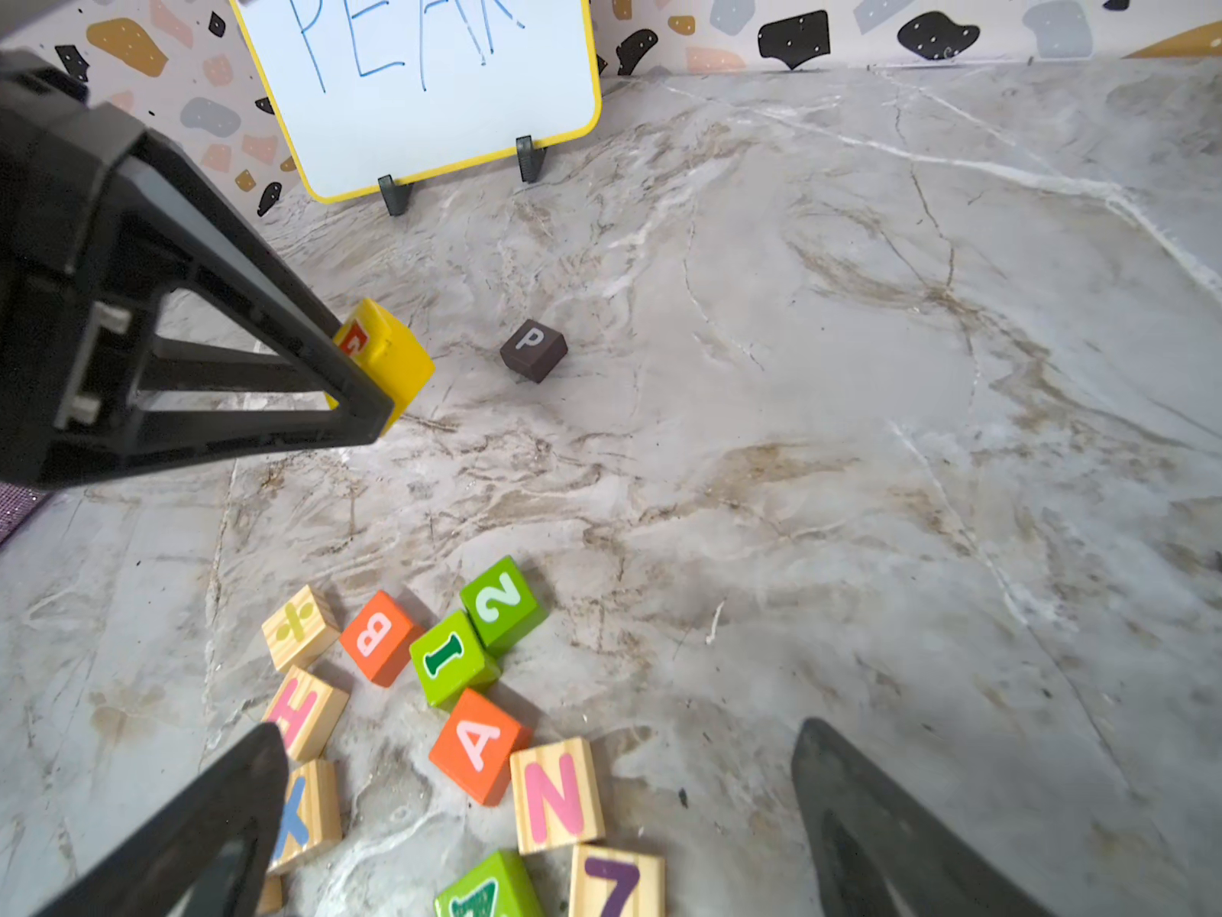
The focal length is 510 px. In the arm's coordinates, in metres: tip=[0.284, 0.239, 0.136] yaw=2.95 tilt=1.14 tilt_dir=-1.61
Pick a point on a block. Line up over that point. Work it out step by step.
Block: pixel (554, 785)
Spot straight below the gripper: (645, 813)
Gap right in the image ~ -0.030 m
Gap up in the image ~ 0.008 m
Image right, in the arm's axes = (cos(yaw), sin(yaw)) = (cos(2.95), sin(2.95)) = (-0.982, 0.190)
Image up, in the arm's axes = (-sin(yaw), cos(yaw)) = (-0.190, -0.982)
Move = gap right * image right + gap up * image up = -0.030 * (-0.982, 0.190) + 0.008 * (-0.190, -0.982) = (0.028, -0.014) m
Target = tip + move = (0.284, 0.239) + (0.028, -0.014) = (0.312, 0.225) m
Length of the move = sqrt(0.028**2 + (-0.014)**2) = 0.031 m
Already lined up (within 0.02 m)? 0.031 >= 0.02, so no
